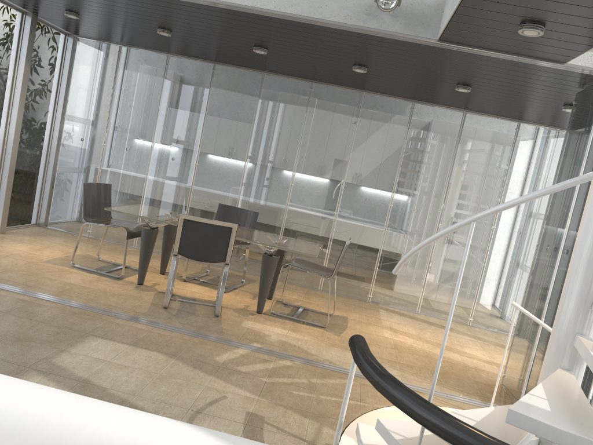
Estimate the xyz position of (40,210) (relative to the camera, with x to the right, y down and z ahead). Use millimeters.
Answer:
(-3627, -168, 7269)

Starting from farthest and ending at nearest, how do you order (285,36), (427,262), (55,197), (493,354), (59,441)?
(55,197) → (427,262) → (493,354) → (285,36) → (59,441)

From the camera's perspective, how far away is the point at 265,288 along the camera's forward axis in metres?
5.26

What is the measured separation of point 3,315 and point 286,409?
90.2 inches

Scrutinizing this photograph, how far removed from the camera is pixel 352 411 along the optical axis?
3.52m

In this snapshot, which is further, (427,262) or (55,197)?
(55,197)

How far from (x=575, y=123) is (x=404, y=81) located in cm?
185

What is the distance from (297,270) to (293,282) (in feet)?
0.54

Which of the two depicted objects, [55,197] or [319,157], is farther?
[55,197]

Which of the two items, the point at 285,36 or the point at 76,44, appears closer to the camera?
the point at 285,36

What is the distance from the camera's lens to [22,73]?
618cm

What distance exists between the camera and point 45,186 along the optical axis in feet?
23.7

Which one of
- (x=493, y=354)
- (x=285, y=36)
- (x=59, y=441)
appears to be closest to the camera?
(x=59, y=441)

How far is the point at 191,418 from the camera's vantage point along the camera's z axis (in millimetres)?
2982

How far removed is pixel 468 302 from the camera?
22.0 ft

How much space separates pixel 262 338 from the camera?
15.0 ft

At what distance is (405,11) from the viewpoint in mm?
3884

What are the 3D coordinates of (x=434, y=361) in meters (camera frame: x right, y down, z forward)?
(1.32, 1.34, 4.94)

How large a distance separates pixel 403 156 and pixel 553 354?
13.8 ft

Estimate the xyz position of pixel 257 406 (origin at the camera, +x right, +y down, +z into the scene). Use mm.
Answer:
(-247, 1182, 3300)

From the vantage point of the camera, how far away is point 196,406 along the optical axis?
10.3 ft

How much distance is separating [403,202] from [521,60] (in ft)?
9.78

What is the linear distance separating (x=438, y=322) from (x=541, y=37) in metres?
4.05
